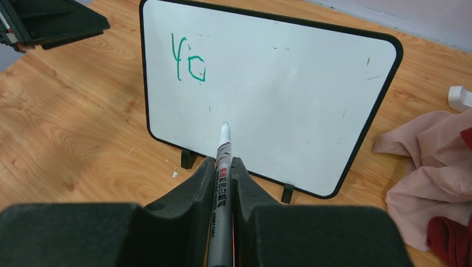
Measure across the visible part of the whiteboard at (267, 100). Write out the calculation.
Actual size: about 29.5 cm
Endpoints: (144, 79), (372, 119)
Size in pixels = sqrt((372 - 144)^2 + (119 - 79)^2) = 231 px
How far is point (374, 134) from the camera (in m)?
0.385
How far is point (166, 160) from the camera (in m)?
0.395
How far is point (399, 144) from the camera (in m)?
0.335
